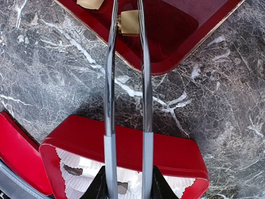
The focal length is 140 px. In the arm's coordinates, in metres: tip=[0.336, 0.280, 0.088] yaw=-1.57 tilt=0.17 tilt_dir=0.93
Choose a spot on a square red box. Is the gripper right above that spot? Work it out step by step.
Square red box: at (124, 145)
Going straight down, the gripper lands at: (138, 123)
Offset right in the image: about -0.011 m
Offset up in the image: about -0.008 m
Image right, in the arm's axes = (cos(yaw), sin(yaw)) = (cos(-1.57), sin(-1.57)) = (0.001, -1.000)
Image up, in the arm's axes = (-sin(yaw), cos(yaw)) = (1.000, 0.001)
Move = offset right * image right + offset up * image up = -0.011 * (0.001, -1.000) + (-0.008) * (1.000, 0.001) = (-0.008, 0.011) m
New position = tip + move = (0.336, 0.280) + (-0.008, 0.011) = (0.328, 0.291) m
Distance to move = sqrt((-0.008)^2 + 0.011^2) = 0.014 m
Lined up (within 0.02 m)? 0.014 < 0.02, so yes
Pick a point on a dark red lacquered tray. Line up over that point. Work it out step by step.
Dark red lacquered tray: at (173, 25)
Going straight down, the gripper lands at: (138, 123)
Offset right in the image: about 0.034 m
Offset up in the image: about 0.107 m
Image right, in the arm's axes = (cos(yaw), sin(yaw)) = (cos(-1.57), sin(-1.57)) = (0.001, -1.000)
Image up, in the arm's axes = (-sin(yaw), cos(yaw)) = (1.000, 0.001)
Move = offset right * image right + offset up * image up = 0.034 * (0.001, -1.000) + 0.107 * (1.000, 0.001) = (0.107, -0.034) m
New position = tip + move = (0.336, 0.280) + (0.107, -0.034) = (0.443, 0.246) m
Distance to move = sqrt(0.107^2 + (-0.034)^2) = 0.112 m
Already lined up (within 0.02 m)? 0.112 >= 0.02, so no
